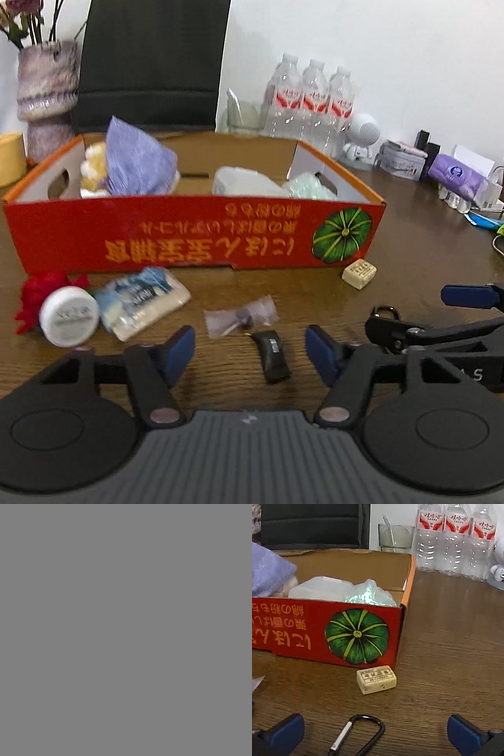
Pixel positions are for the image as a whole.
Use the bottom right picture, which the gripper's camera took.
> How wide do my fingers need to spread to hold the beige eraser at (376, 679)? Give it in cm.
2.3
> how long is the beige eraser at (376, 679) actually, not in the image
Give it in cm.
3.5
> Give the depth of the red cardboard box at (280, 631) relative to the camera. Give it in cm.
22.4
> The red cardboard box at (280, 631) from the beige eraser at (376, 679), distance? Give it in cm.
10.8
